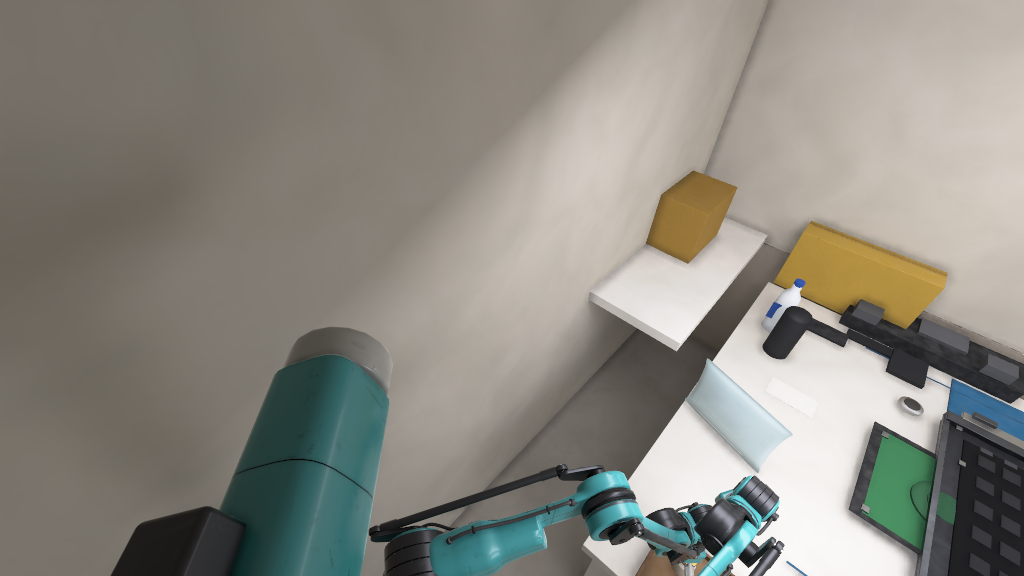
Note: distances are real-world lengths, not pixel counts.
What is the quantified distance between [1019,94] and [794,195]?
774 mm

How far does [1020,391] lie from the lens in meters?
1.797

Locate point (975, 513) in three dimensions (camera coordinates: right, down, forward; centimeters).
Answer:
(148.9, 72.4, 144.1)

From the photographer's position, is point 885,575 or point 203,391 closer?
point 203,391

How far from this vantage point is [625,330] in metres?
2.830

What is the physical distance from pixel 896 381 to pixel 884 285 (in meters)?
0.423

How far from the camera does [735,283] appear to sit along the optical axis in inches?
103.22

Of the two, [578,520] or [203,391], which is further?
[578,520]

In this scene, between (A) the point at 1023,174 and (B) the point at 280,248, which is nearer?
(B) the point at 280,248

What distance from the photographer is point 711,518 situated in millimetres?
809

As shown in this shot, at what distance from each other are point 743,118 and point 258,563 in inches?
99.22

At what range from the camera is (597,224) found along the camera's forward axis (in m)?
1.673

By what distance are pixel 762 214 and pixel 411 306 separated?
6.740 ft

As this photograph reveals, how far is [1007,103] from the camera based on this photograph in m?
1.599

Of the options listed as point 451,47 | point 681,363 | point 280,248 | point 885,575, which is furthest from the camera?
point 681,363

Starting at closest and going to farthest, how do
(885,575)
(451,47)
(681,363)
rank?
1. (451,47)
2. (885,575)
3. (681,363)

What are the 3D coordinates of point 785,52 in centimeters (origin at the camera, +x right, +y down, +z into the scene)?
(119.2, -102.6, 195.4)

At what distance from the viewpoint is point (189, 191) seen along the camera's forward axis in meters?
0.589

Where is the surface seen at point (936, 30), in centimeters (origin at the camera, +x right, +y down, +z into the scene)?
(154.2, -93.6, 162.9)

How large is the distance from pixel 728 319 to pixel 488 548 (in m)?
2.453

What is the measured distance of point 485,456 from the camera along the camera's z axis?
197.3 centimetres

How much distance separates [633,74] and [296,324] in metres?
1.151

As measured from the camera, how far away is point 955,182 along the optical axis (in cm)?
179.0
